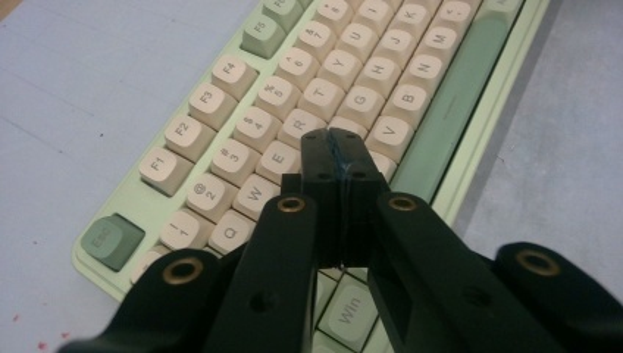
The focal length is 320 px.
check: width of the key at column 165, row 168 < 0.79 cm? no
